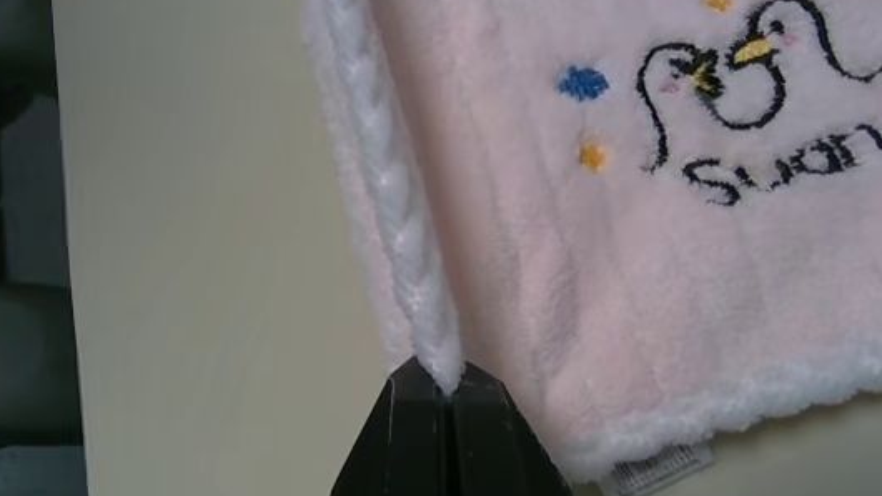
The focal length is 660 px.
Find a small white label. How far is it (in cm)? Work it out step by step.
Location: (653, 473)
Edges: (603, 493), (708, 446)
Size in the image = √((708 - 603)² + (493 - 446)²) = 115 px
Actual size ≈ 2.3 cm
Depth = focal length × actual size / size in the image = 660 × 2.3 / 115 = 13.2 cm
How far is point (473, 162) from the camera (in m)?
0.146
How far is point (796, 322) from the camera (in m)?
0.124
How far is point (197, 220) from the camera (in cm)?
17.7
